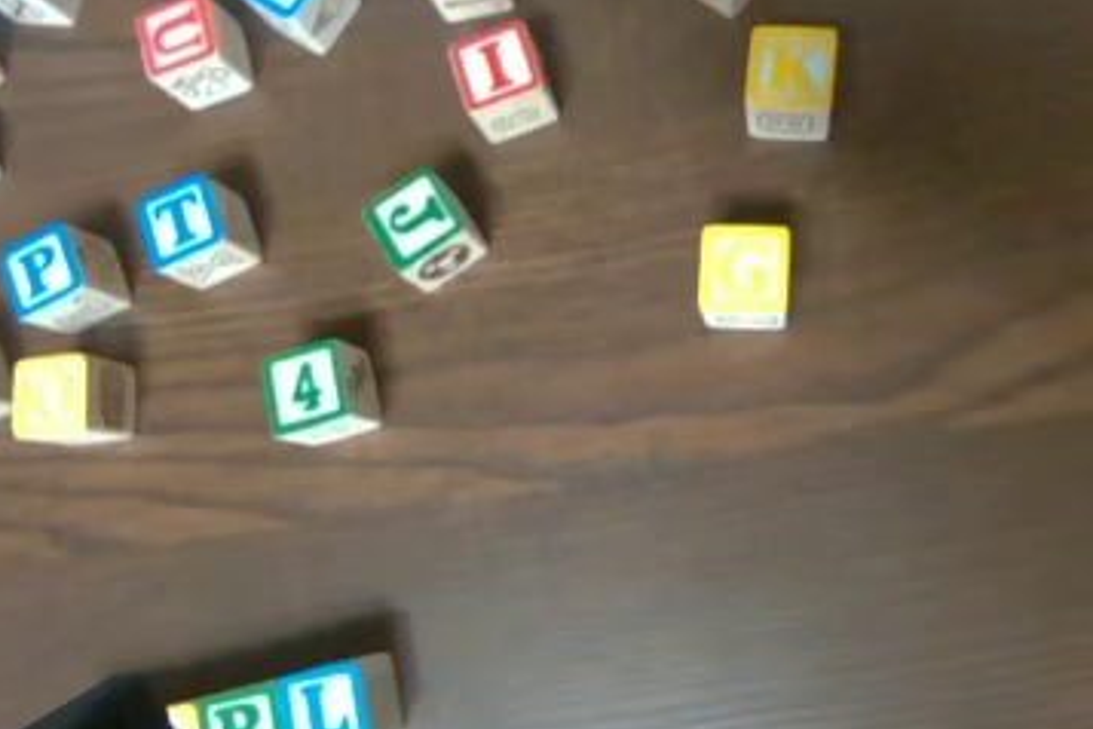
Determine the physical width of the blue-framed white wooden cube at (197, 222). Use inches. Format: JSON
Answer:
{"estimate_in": 1.5}
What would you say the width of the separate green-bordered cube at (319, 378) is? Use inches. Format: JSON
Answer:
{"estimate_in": 1.5}
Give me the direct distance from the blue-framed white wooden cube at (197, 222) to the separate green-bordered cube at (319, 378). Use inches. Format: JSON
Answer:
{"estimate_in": 3.1}
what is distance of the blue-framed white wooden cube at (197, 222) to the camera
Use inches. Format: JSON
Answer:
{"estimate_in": 14.6}
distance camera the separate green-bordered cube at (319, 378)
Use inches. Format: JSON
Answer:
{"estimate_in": 13.9}
